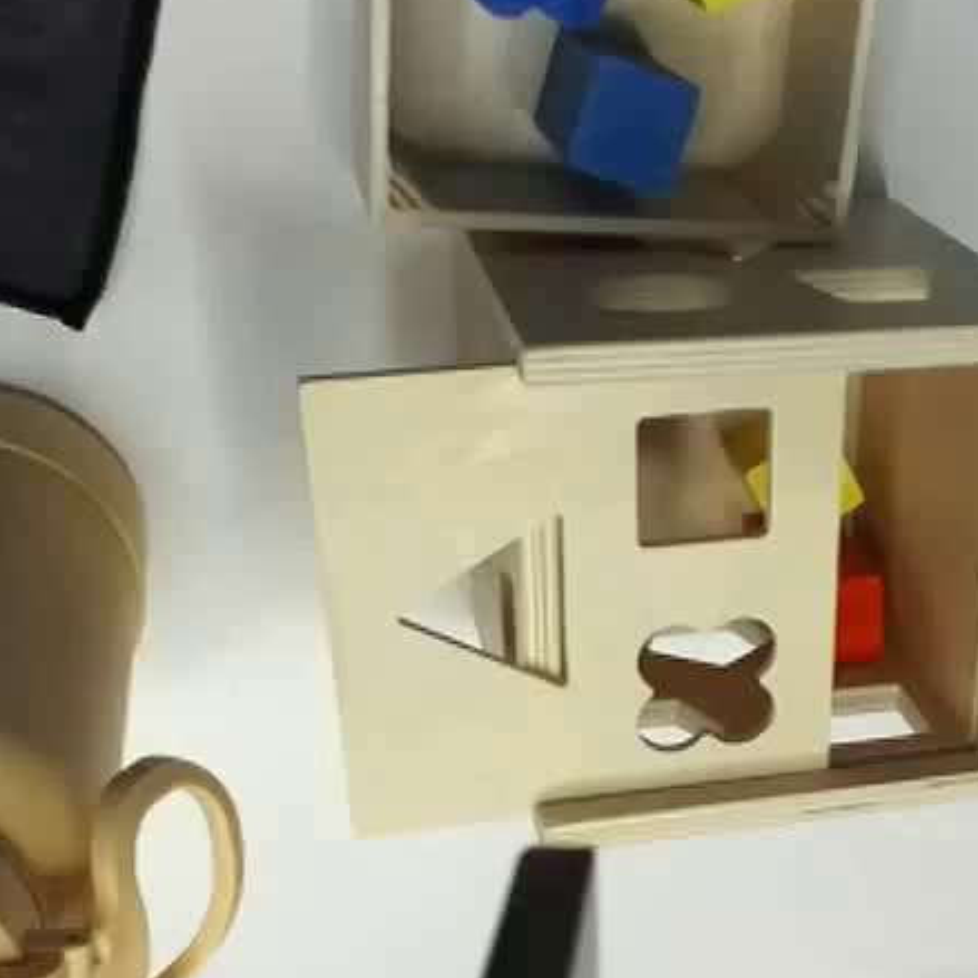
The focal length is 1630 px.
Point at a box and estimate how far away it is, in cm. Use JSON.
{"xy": [533, 589], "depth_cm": 41.4}
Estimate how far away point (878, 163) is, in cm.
51.7
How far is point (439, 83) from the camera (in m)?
0.473
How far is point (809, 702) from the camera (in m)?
0.447
